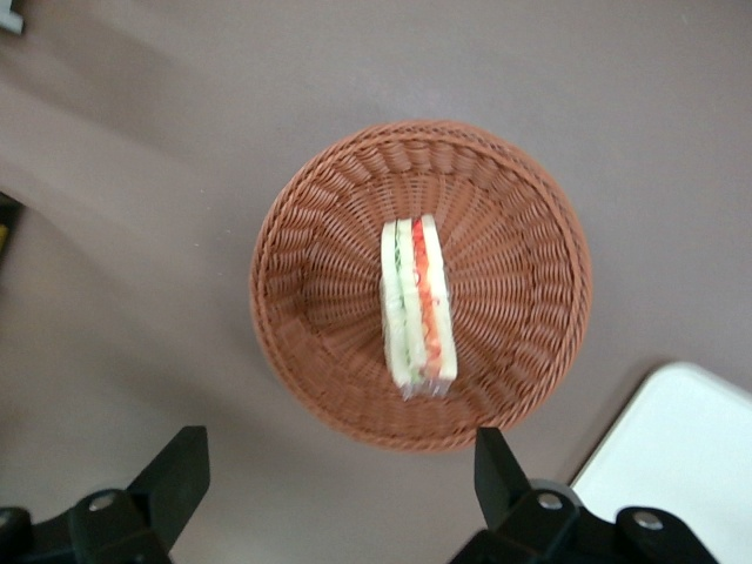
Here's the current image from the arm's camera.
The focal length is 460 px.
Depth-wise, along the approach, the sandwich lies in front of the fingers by 190 millimetres.
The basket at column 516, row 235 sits 305 millimetres from the gripper's fingertips.
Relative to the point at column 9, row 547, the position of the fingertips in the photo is higher.
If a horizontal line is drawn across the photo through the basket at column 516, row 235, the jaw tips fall below it.
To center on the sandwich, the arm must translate right.
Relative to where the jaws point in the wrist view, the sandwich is 5 millimetres up.
